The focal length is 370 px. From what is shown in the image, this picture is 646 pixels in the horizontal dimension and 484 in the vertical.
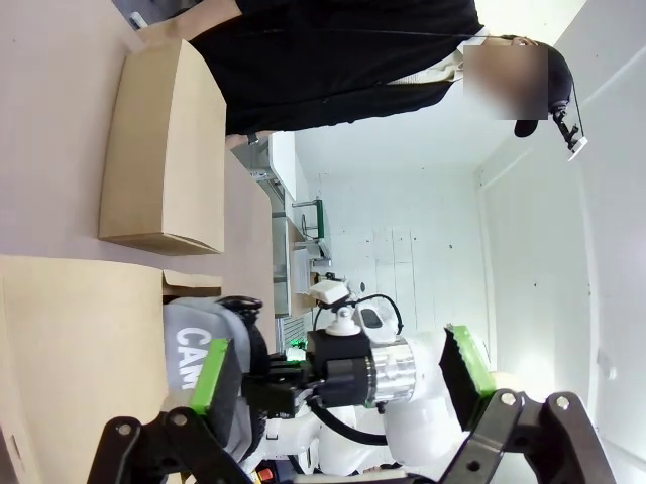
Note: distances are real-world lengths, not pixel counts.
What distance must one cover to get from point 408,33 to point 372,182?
10.706 ft

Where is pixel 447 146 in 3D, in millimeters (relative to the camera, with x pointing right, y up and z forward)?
(1181, 955, 3246)

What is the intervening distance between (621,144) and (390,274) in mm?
2556

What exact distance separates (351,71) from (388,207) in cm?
316.8

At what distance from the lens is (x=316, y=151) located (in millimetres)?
3482

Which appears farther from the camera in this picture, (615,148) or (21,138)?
(615,148)

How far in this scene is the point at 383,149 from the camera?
3.404 meters

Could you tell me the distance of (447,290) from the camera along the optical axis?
11.615ft

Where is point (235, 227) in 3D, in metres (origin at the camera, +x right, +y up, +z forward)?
(-0.205, 0.047, 0.844)

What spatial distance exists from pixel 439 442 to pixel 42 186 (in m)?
0.533

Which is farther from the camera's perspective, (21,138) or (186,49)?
(186,49)

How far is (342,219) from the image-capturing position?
3843 millimetres

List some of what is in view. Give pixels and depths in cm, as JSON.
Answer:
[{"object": "pouch", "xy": [192, 348], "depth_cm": 35.7}, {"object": "closed smaller cardboard box", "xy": [167, 151], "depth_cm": 34.5}]

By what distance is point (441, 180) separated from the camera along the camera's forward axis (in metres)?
3.753

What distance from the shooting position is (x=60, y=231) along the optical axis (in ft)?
0.934

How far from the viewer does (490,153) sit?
327.9 cm

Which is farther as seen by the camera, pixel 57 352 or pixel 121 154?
pixel 121 154

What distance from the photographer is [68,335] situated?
0.665 ft
